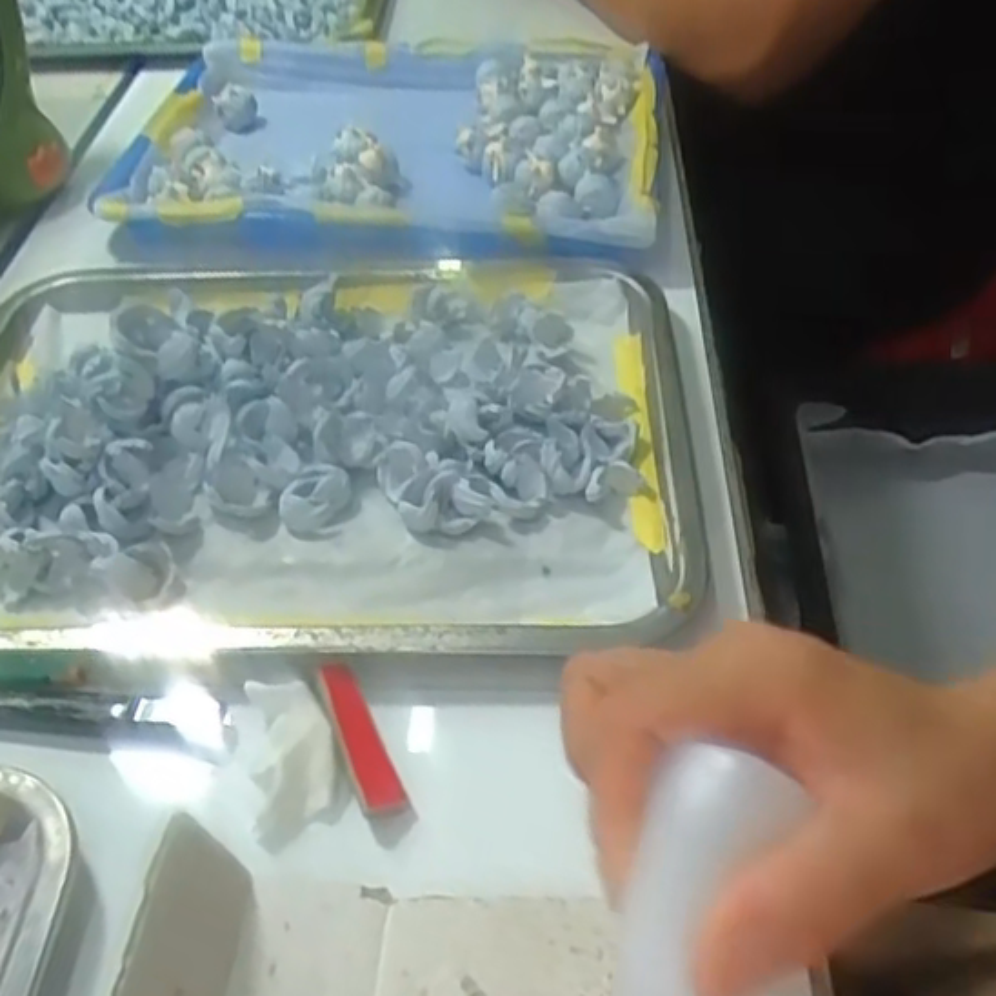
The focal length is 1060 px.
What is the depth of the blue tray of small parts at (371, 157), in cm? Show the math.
Edge pixels: (116, 161), (657, 164)
Real size ≈ 34.8 cm
Apparent size = sqrt((657 - 116)^2 + (164 - 161)^2) = 541 px
Distance from the camera = focal length * real size / apparent size = 1060 * 34.8 / 541 = 68.2 cm
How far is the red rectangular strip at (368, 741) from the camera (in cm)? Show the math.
Edge pixels: (324, 664), (391, 814)
Real size ≈ 5.8 cm
Apparent size = sqrt((391 - 324)^2 + (814 - 664)^2) = 164 px
Distance from the camera = focal length * real size / apparent size = 1060 * 5.8 / 164 = 37.5 cm
